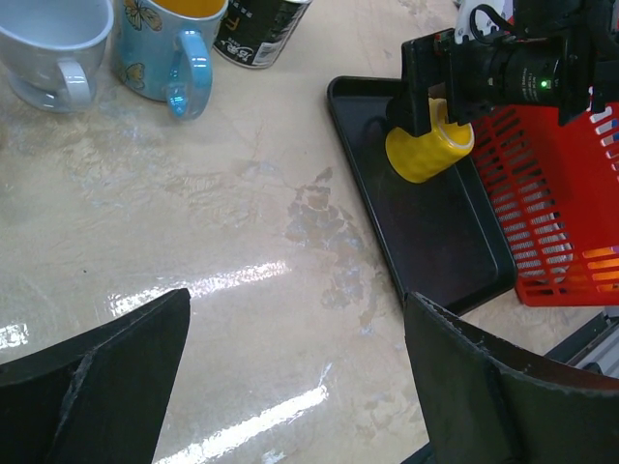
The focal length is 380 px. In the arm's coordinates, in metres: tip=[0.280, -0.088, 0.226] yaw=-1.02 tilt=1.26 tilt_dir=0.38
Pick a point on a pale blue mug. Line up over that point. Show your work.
Pale blue mug: at (162, 47)
Going straight down, the gripper lands at: (187, 344)
Offset right in the picture ≈ -0.064 m
Offset up in the picture ≈ 0.228 m
Picture right, in the arm's axes = (cos(yaw), sin(yaw)) = (cos(-1.02), sin(-1.02)) = (0.523, -0.852)
Picture up, in the arm's axes = (-sin(yaw), cos(yaw)) = (0.852, 0.523)
Move = offset right × picture right + offset up × picture up = -0.064 × (0.523, -0.852) + 0.228 × (0.852, 0.523) = (0.161, 0.174) m
New position = tip + move = (0.280, -0.088) + (0.161, 0.174) = (0.441, 0.086) m
Distance to move = √(0.161² + 0.174²) = 0.237 m
Lined up to begin with (within 0.02 m)? 0.237 ≥ 0.02, so no
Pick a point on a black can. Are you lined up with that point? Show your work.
Black can: at (256, 29)
Going straight down, the gripper lands at: (187, 344)
Offset right in the picture ≈ 0.021 m
Offset up in the picture ≈ 0.317 m
Picture right, in the arm's axes = (cos(yaw), sin(yaw)) = (cos(-1.02), sin(-1.02)) = (0.523, -0.852)
Picture up, in the arm's axes = (-sin(yaw), cos(yaw)) = (0.852, 0.523)
Move = offset right × picture right + offset up × picture up = 0.021 × (0.523, -0.852) + 0.317 × (0.852, 0.523) = (0.281, 0.148) m
New position = tip + move = (0.280, -0.088) + (0.281, 0.148) = (0.561, 0.060) m
Distance to move = √(0.281² + 0.148²) = 0.318 m
Lined up (within 0.02 m)? 0.318 ≥ 0.02, so no
